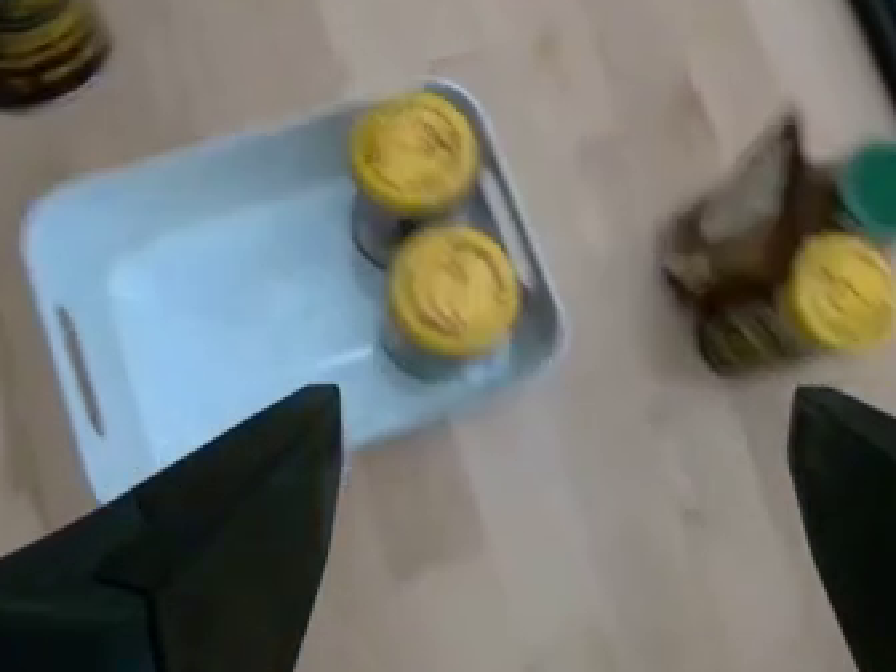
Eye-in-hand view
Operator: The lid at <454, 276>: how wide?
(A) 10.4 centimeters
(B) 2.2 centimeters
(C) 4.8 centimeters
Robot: C
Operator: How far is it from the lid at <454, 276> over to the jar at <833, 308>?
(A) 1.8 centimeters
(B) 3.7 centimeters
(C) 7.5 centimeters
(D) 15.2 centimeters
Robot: D
